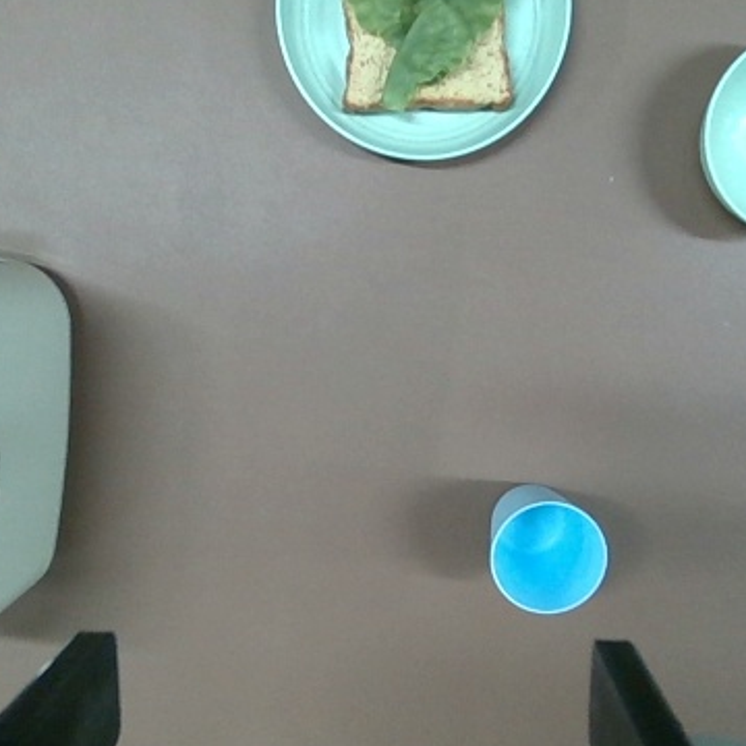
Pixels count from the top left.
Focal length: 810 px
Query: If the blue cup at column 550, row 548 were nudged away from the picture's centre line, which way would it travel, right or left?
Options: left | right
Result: right
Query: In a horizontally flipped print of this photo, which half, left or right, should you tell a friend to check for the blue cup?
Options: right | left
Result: left
